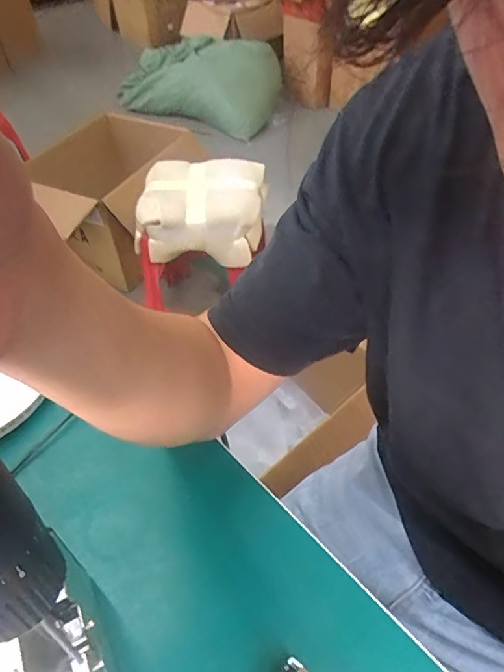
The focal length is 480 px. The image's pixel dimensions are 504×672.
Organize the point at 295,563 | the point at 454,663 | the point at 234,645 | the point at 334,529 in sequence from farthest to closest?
1. the point at 334,529
2. the point at 454,663
3. the point at 295,563
4. the point at 234,645

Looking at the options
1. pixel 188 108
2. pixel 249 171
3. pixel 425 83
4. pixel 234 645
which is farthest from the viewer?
pixel 188 108

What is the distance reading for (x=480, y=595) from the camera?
45.0 cm

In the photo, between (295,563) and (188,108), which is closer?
(295,563)

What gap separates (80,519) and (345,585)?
0.189m

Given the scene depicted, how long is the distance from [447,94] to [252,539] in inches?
11.78

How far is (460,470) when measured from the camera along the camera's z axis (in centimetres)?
32.7

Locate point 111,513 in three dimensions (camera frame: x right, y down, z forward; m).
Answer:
(-0.102, 0.129, 0.349)

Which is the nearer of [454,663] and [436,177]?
[436,177]

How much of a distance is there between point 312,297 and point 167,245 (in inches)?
35.49

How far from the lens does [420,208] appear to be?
27.4 centimetres

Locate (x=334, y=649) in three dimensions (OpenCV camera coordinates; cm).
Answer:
(5.0, 18.8, 28.8)

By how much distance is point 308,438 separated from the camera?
0.811 m

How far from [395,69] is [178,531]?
0.327 metres

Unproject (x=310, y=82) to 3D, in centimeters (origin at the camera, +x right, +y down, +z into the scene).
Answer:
(32.0, -138.0, 261.2)

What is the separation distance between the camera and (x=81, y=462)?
14.81 inches

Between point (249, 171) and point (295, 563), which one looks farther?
point (249, 171)

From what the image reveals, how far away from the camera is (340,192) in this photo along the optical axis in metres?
0.298

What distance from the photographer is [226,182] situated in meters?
1.223

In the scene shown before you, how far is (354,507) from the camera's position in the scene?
1.677 ft

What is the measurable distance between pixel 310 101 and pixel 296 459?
2.311m

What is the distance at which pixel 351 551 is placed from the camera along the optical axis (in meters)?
0.503

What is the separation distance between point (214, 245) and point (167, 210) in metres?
0.144
